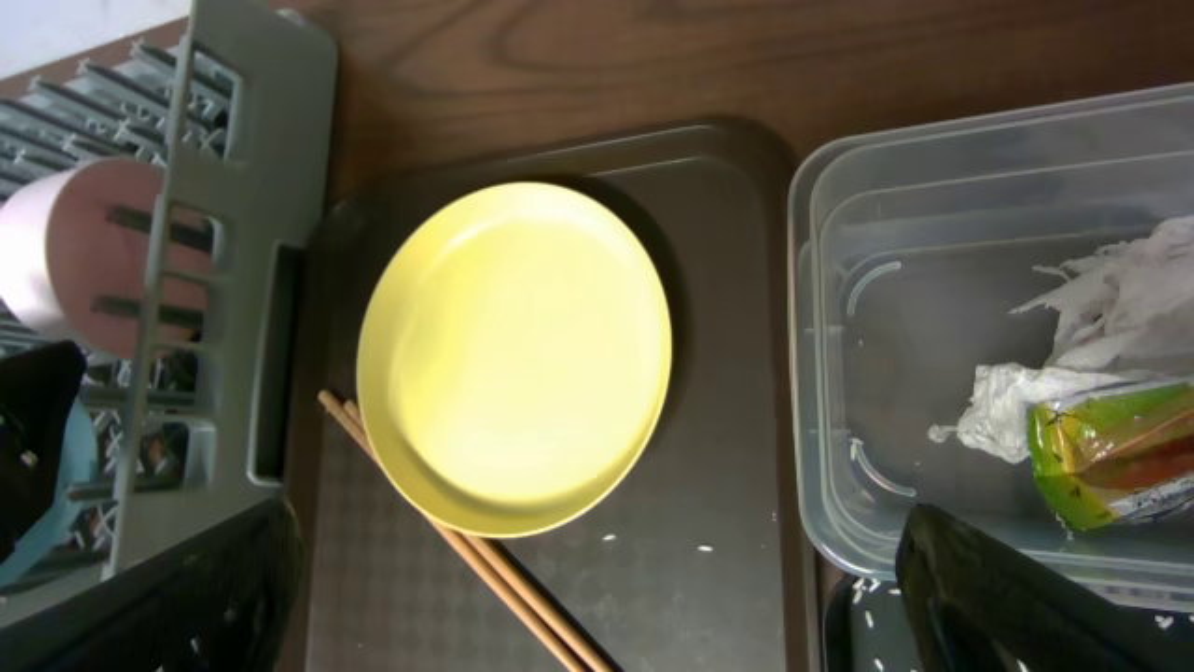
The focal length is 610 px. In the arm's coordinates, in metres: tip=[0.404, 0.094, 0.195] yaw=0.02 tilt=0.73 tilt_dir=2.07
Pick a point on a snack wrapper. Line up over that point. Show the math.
Snack wrapper: at (1109, 435)
Going straight down, the gripper lands at: (758, 493)
Error right in the picture ≈ 0.125 m
Error up in the picture ≈ 0.025 m
Picture right, in the arm's axes = (cos(yaw), sin(yaw)) = (cos(0.02), sin(0.02)) = (1.000, 0.020)
Picture up, in the arm's axes = (-sin(yaw), cos(yaw)) = (-0.020, 1.000)
Move = error right × picture right + error up × picture up = 0.125 × (1.000, 0.020) + 0.025 × (-0.020, 1.000) = (0.124, 0.028) m
Target = tip + move = (0.404, 0.094) + (0.124, 0.028) = (0.528, 0.122) m
Distance to move = √(0.124² + 0.028²) = 0.127 m
Lined up already (within 0.02 m)? 0.127 ≥ 0.02, so no
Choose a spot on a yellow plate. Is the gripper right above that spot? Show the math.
Yellow plate: at (515, 353)
Going straight down, the gripper lands at: (758, 493)
Error right in the picture ≈ -0.125 m
Error up in the picture ≈ 0.072 m
Picture right, in the arm's axes = (cos(yaw), sin(yaw)) = (cos(0.02), sin(0.02)) = (1.000, 0.020)
Picture up, in the arm's axes = (-sin(yaw), cos(yaw)) = (-0.020, 1.000)
Move = error right × picture right + error up × picture up = -0.125 × (1.000, 0.020) + 0.072 × (-0.020, 1.000) = (-0.126, 0.069) m
Target = tip + move = (0.404, 0.094) + (-0.126, 0.069) = (0.278, 0.163) m
Distance to move = √((-0.126)² + 0.069²) = 0.144 m
Lined up (within 0.02 m)? 0.144 ≥ 0.02, so no
